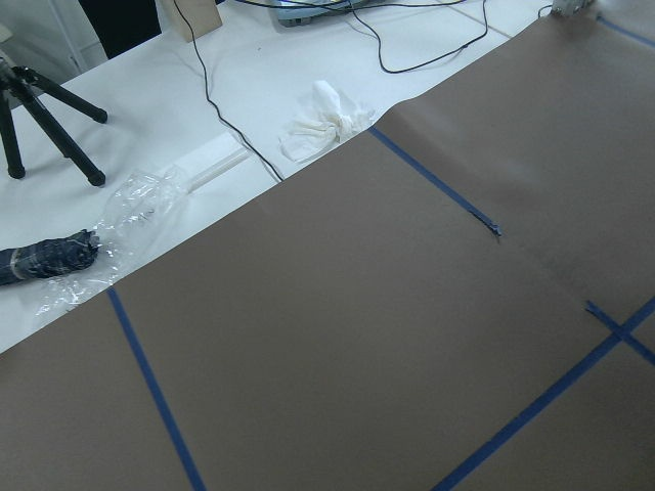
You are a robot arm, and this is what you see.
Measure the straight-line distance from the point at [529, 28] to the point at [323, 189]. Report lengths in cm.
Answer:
41.4
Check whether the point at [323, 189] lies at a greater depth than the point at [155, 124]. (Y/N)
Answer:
N
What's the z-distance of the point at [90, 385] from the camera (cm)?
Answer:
46.1
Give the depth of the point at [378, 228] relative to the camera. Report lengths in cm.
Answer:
52.9
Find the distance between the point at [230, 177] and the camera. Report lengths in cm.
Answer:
73.1
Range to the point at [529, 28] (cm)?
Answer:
69.7
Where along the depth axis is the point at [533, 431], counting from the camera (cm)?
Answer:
39.7
